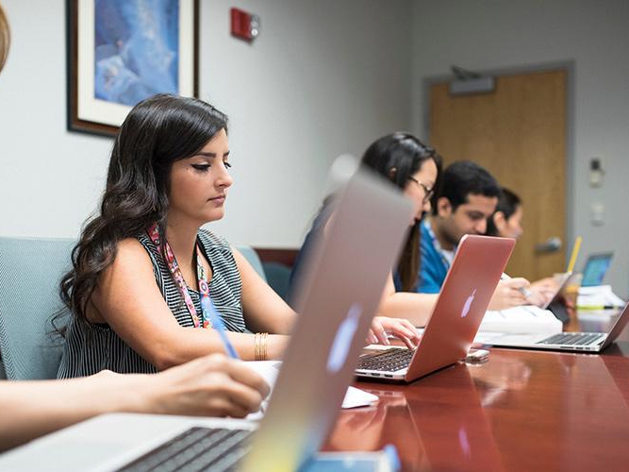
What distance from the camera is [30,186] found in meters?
2.28

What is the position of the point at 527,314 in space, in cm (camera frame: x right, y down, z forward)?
(51, 19, 177)

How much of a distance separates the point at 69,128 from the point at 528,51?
11.1 feet

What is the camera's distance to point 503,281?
1832mm

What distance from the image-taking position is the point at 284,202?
3.63 m

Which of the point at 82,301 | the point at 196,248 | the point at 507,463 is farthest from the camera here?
the point at 196,248

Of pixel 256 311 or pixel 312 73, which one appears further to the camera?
pixel 312 73

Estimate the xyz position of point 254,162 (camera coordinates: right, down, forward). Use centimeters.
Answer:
(-28, -34, 337)

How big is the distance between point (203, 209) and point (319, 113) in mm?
2557

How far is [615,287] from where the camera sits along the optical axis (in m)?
4.62

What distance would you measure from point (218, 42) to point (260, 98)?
1.29 ft

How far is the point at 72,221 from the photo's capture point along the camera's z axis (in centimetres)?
245

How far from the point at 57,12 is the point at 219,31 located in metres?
0.91

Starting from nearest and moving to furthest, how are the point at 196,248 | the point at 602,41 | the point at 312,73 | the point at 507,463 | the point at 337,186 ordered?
the point at 337,186, the point at 507,463, the point at 196,248, the point at 312,73, the point at 602,41

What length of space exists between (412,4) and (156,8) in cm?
284

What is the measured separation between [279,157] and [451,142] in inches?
74.0

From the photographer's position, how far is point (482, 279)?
1.22 metres

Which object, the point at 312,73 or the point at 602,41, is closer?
the point at 312,73

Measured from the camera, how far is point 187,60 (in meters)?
2.93

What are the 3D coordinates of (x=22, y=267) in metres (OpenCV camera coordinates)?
(-0.57, 0.06, 1.40)

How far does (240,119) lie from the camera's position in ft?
10.8

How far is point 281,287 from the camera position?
2728 millimetres

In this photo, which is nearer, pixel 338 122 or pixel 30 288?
pixel 30 288
